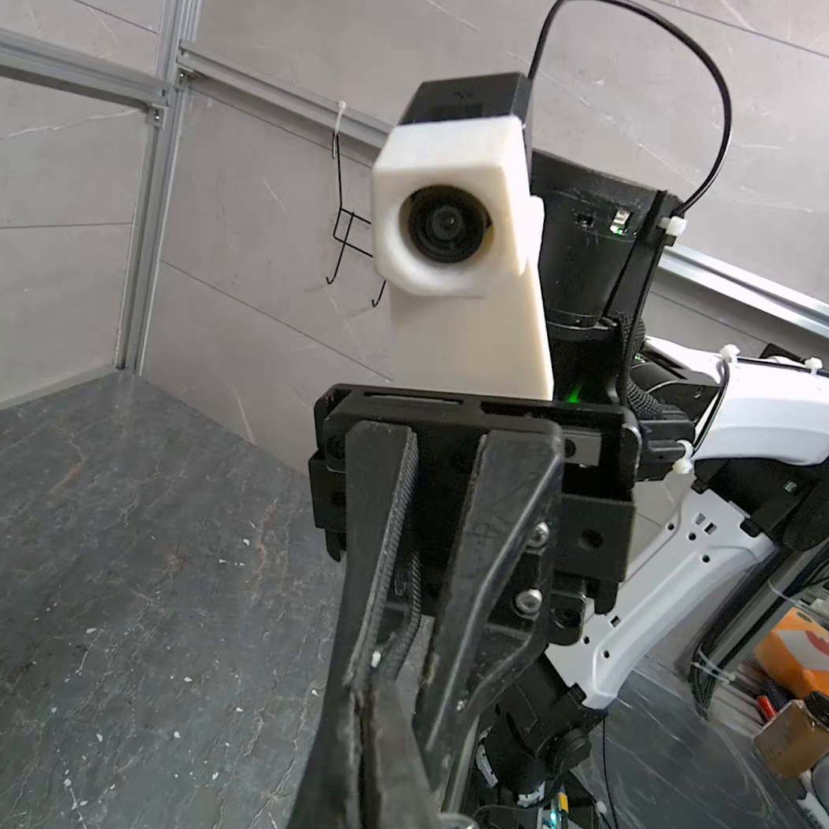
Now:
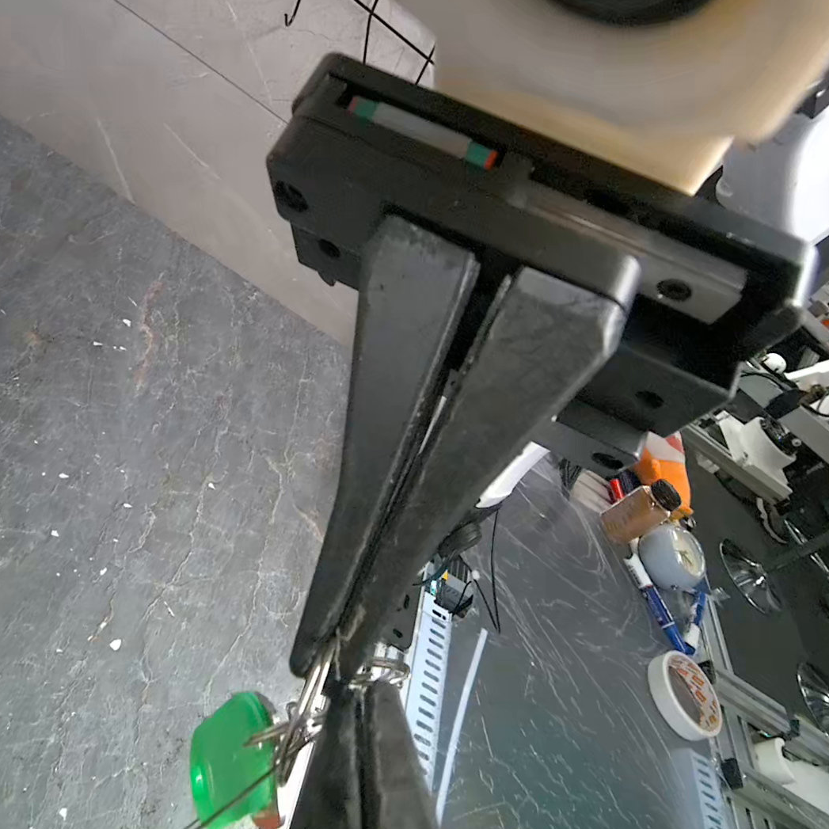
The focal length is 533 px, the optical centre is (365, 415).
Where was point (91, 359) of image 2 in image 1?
[216, 574]
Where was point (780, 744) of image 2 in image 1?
out of view
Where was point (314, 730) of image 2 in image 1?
moved
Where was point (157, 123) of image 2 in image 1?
[277, 384]
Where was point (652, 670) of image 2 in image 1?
out of view
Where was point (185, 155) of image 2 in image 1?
[297, 405]
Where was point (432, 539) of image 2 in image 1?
moved
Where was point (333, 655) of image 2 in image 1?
moved
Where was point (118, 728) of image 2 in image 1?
out of view
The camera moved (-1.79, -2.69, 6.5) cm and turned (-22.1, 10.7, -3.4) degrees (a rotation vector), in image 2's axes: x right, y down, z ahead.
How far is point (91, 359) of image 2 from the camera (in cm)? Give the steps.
Match in image 1: (216, 574)
Lens distortion: small, but non-square pixels can throw off triangulation
Estimated depth ≈ 53.7 cm
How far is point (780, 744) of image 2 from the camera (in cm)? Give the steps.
Match in image 1: out of view, so can't triangulate
Estimated depth ≈ 68.8 cm
